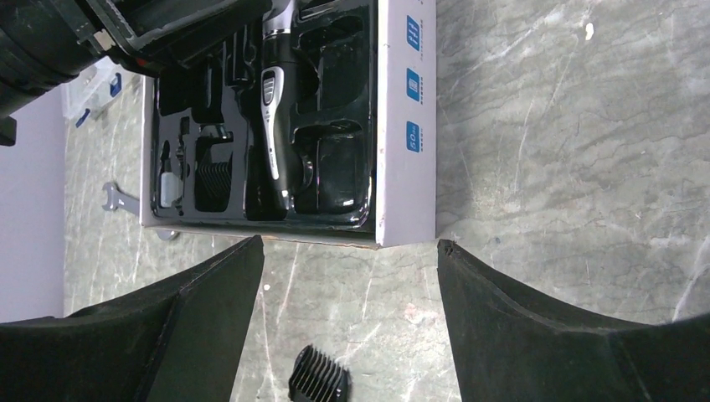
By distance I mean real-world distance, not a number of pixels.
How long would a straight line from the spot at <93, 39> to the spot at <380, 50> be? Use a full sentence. The estimated distance from the spot at <380, 50> to the spot at <93, 39> is 5.9 inches.
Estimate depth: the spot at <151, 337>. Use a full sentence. The spot at <151, 337> is at a depth of 2.8 inches.
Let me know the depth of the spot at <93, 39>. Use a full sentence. From the viewpoint of this photo, the spot at <93, 39> is 7.4 inches away.
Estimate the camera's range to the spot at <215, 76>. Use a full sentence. The depth of the spot at <215, 76> is 12.8 inches.
